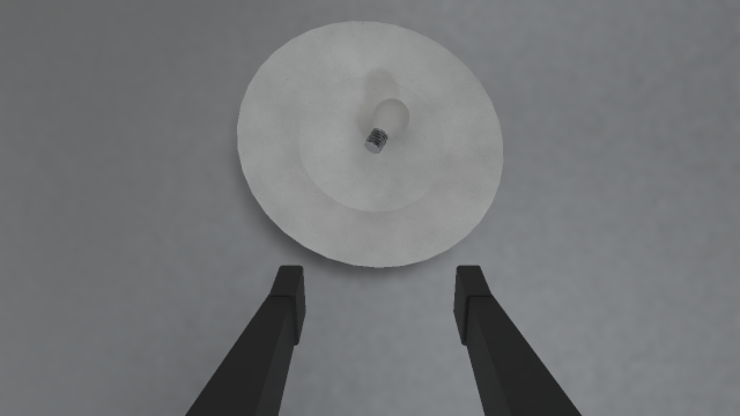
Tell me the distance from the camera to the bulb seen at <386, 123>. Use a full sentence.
The bulb seen at <386, 123> lies at roughly 12.5 in from the camera.
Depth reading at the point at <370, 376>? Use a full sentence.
From the lens, the point at <370, 376> is about 11.5 in away.
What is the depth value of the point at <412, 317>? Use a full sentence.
The point at <412, 317> lies at roughly 12.1 in from the camera.
